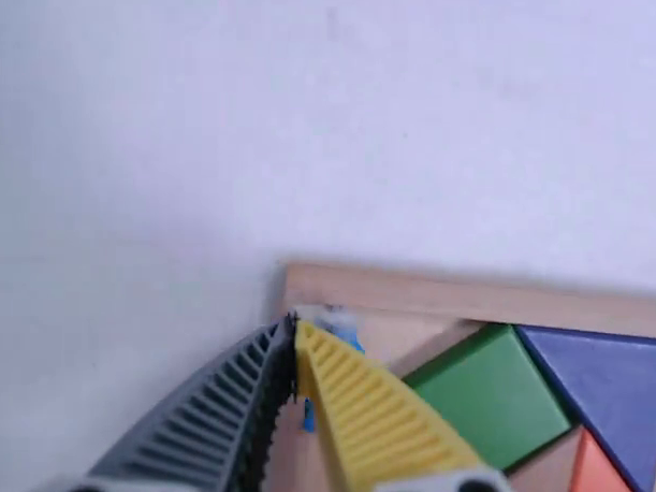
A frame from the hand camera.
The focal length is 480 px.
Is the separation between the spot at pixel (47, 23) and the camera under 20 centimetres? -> Yep.
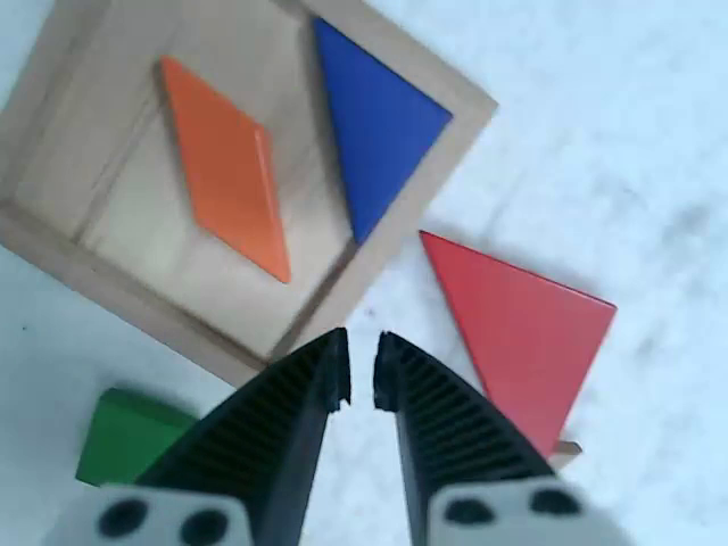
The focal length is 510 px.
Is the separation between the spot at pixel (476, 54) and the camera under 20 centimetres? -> Yep.
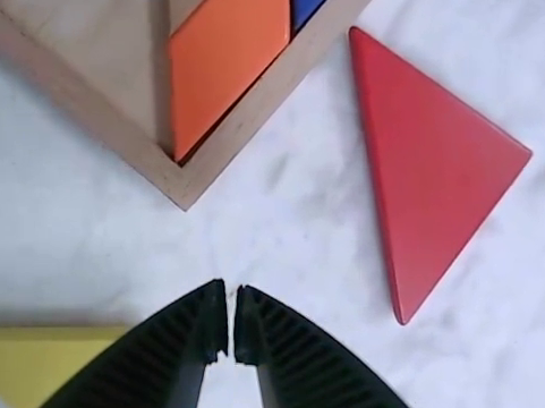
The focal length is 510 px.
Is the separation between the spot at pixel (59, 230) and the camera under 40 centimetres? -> Yep.
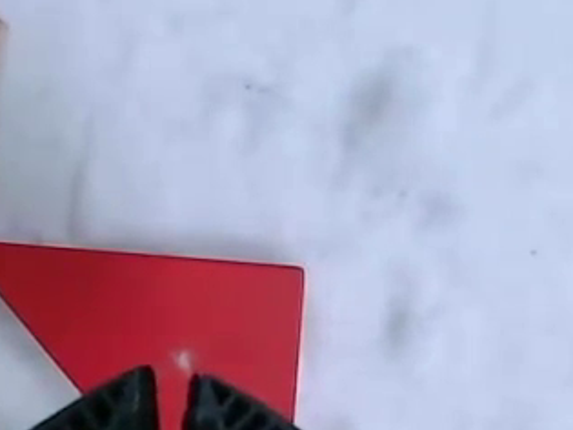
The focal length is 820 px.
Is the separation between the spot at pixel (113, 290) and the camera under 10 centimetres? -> Nope.
